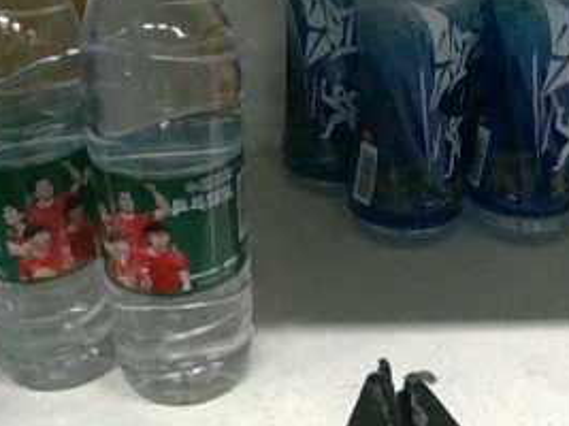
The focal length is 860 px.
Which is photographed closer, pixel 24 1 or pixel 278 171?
pixel 24 1

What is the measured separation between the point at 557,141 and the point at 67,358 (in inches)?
11.14

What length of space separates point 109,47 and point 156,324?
0.12 meters

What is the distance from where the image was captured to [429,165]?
0.48 m

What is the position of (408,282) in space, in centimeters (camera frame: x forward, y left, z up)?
(46.9, -6.9, -3.8)

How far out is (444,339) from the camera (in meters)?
0.42

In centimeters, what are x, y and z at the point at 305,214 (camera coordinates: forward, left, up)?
(53.2, -1.4, 0.0)

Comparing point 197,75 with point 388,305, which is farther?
point 388,305

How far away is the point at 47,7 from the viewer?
1.085 feet

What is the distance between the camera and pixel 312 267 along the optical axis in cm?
48.2

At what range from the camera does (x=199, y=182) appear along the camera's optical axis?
1.092 feet

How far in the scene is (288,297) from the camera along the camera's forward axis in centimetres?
45.8

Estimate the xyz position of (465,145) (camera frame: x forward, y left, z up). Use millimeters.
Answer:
(501, -108, 40)

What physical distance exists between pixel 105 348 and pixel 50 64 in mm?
137

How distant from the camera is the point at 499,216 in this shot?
0.50m

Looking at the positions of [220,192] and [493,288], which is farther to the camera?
[493,288]

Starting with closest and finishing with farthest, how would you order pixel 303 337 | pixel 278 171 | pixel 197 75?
pixel 197 75 < pixel 303 337 < pixel 278 171

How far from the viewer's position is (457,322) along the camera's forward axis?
43.7 cm

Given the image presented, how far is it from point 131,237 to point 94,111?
0.05 meters

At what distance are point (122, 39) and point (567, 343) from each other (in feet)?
0.85

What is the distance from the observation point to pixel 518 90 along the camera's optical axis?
460mm

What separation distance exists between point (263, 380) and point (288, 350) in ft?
0.08

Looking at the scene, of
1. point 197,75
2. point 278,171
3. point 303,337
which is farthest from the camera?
point 278,171
